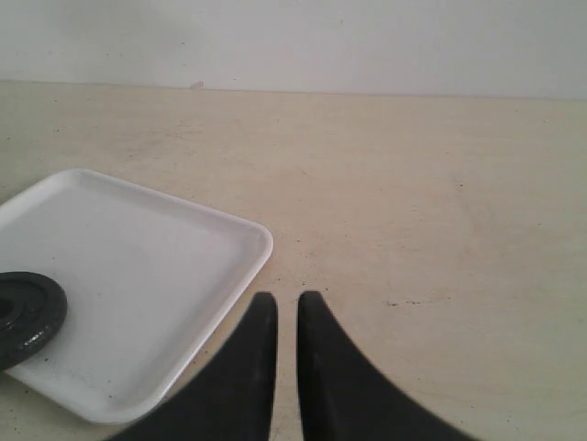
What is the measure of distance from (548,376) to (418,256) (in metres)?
0.126

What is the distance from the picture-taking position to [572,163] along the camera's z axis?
504 millimetres

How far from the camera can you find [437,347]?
310mm

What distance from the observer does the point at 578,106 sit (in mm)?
628

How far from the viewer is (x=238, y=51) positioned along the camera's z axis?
663 millimetres

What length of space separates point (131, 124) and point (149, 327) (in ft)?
1.167

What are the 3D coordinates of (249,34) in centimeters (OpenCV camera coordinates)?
(-6.0, -23.6, 64.5)

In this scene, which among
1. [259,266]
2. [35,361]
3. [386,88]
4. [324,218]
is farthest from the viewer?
[386,88]

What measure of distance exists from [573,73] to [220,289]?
1.843ft

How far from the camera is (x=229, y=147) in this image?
549 millimetres

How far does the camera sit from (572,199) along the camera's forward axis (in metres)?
0.449

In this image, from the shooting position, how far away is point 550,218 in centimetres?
42.6

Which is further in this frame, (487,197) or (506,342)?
(487,197)

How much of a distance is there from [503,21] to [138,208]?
0.502 metres

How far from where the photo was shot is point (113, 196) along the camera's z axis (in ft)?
1.510

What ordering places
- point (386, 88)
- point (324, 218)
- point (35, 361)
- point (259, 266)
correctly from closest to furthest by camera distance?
point (35, 361)
point (259, 266)
point (324, 218)
point (386, 88)

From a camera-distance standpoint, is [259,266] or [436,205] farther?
[436,205]

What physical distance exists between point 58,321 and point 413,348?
24.1 cm

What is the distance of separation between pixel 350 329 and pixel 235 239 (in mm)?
136

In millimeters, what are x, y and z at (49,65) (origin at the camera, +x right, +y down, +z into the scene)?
(-381, -212, 720)

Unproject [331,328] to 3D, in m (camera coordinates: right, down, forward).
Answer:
(0.008, 0.026, 0.094)

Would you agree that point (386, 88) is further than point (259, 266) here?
Yes

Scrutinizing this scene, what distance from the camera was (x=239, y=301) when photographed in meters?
0.346
